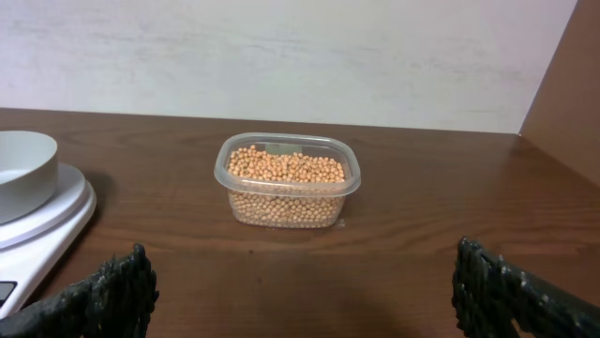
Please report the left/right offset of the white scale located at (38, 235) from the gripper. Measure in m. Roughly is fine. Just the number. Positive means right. -0.24
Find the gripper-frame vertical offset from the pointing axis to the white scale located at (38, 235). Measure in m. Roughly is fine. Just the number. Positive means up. -0.10
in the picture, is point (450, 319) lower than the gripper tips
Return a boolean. True
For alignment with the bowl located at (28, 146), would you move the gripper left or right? left
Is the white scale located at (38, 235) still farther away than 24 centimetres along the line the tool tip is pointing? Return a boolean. False
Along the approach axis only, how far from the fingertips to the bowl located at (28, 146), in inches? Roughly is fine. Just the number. 9
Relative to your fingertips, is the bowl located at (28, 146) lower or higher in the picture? Higher
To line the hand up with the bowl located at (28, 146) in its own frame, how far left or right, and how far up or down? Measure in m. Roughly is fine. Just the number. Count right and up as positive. (-0.29, -0.04)
